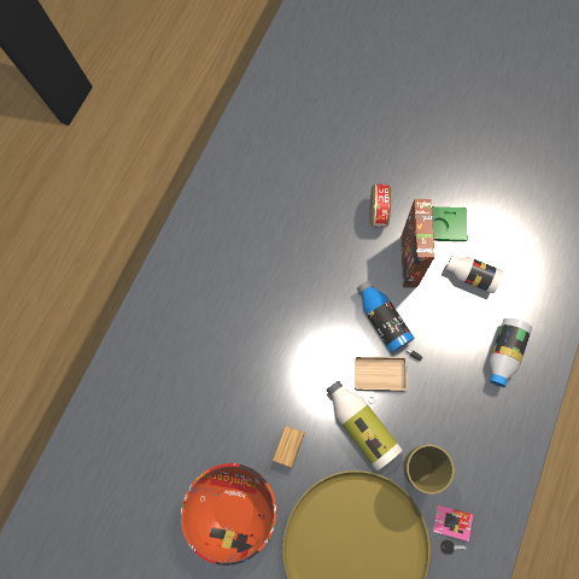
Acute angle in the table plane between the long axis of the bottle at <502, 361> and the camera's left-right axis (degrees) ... 66
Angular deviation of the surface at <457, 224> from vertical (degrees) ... 90
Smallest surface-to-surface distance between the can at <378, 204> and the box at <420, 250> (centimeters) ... 3.0
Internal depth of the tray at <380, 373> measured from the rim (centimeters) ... 1.6
